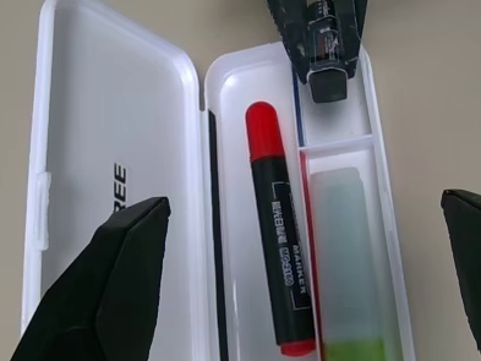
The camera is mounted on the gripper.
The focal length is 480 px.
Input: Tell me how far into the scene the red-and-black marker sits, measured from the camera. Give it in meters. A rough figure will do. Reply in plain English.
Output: About 0.21 meters from the camera.
